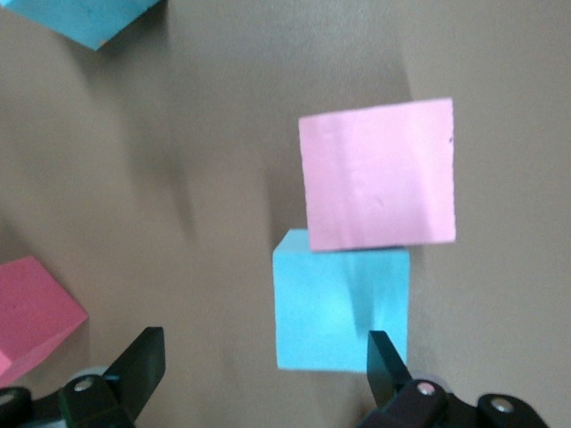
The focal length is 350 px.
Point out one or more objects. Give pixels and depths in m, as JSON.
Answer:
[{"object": "pink block", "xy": [376, 174], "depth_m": 0.146}, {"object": "sky-blue block", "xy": [341, 308], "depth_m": 0.157}]

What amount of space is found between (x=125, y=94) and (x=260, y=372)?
0.203 m

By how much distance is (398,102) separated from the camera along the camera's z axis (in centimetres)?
19.6

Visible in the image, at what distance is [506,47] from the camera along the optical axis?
0.604 ft

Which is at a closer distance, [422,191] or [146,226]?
[422,191]

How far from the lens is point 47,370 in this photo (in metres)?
0.260

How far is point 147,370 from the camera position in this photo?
134 mm

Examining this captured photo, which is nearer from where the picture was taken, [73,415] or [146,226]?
[73,415]

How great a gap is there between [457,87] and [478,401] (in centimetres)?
16.0

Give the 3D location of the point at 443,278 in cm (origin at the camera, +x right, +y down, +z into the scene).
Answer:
(9.4, 3.7, 20.8)

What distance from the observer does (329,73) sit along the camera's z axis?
19.8 cm

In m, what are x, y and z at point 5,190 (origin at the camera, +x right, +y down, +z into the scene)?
(-0.197, -0.019, 0.239)

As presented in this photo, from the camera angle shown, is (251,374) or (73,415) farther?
(251,374)

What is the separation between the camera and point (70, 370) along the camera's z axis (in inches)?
10.13

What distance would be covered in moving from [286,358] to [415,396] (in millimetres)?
77

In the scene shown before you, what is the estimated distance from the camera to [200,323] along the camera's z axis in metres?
0.236

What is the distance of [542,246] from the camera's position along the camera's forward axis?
19.8cm

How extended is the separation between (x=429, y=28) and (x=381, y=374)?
178 millimetres
